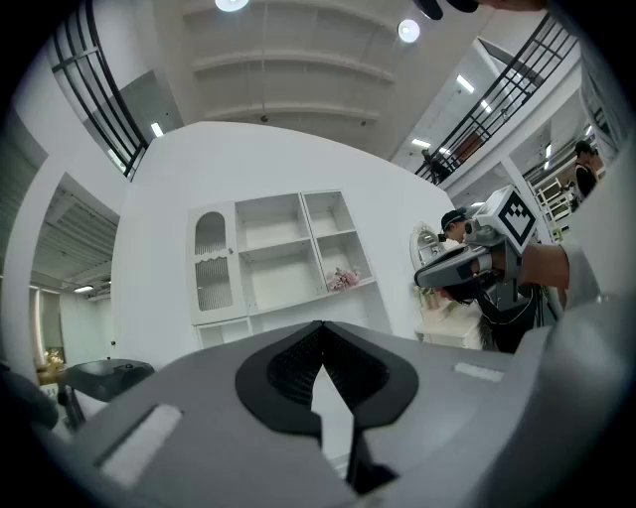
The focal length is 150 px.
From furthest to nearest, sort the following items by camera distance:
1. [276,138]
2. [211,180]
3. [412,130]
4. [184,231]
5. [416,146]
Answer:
[416,146], [412,130], [276,138], [211,180], [184,231]

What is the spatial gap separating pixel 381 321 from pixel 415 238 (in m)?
0.843

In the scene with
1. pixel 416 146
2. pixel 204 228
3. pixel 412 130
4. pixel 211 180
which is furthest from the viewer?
pixel 416 146

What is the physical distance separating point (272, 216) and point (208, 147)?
1170mm

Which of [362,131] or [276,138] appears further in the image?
[362,131]

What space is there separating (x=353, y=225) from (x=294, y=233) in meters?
0.414

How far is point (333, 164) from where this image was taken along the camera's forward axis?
1367 millimetres

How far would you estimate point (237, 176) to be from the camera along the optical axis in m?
1.099

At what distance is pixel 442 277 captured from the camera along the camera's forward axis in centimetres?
16.5

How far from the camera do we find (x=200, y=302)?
59.3 centimetres

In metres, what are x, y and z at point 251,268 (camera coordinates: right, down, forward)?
(-0.440, 0.112, 0.920)

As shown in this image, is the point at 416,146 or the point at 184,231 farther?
the point at 416,146

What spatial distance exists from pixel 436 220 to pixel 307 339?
1959 mm

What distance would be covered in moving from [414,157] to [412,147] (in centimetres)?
52.2

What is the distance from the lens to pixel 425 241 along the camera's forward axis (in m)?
1.298

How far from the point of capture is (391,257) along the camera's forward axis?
45.43 inches

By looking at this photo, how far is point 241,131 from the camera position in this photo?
1.309 m

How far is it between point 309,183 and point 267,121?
3519 mm

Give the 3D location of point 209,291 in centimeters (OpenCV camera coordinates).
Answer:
(-53.7, 19.5, 62.0)

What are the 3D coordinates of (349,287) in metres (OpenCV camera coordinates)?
(0.149, 0.183, 0.737)

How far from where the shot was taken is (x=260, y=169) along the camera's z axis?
1167mm

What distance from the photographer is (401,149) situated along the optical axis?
3.932m
